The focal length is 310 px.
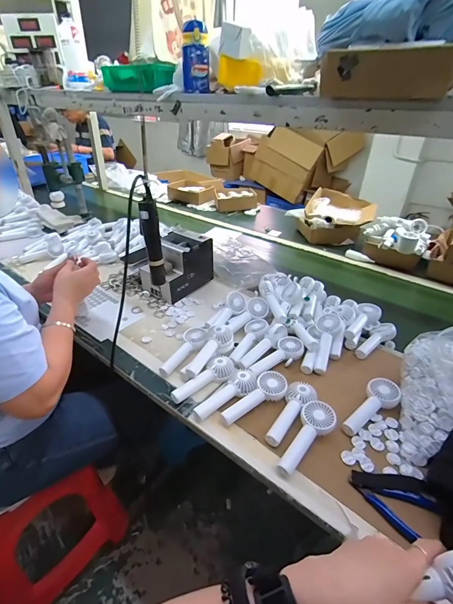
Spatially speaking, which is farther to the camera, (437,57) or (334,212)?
(334,212)

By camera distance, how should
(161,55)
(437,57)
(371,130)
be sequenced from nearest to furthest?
(437,57) → (371,130) → (161,55)

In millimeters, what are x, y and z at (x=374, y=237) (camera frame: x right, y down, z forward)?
(539, -235, 1139)

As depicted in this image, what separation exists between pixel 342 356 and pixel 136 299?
0.560 metres

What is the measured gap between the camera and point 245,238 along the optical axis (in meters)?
1.340

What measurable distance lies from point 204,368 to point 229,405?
9.0 cm

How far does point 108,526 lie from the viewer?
932mm

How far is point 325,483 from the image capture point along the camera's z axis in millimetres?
474

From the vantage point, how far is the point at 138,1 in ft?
2.473

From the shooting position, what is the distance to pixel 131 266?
90.7 centimetres

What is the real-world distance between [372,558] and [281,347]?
42.6 centimetres

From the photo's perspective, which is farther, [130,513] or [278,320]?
[130,513]

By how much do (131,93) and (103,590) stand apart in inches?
56.95

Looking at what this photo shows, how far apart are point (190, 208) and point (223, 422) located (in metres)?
1.276

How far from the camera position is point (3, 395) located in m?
0.485

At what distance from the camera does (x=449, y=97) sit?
1.684 feet

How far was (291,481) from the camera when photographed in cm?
47.1

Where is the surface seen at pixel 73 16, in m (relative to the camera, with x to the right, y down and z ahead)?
(-0.700, -1.306, 1.428)

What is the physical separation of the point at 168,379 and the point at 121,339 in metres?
0.171

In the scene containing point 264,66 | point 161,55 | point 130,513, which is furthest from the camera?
point 130,513

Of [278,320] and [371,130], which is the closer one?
[371,130]

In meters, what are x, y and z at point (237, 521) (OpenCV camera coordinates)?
(0.036, 0.751, 1.070)

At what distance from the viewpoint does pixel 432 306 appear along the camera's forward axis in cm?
98.8
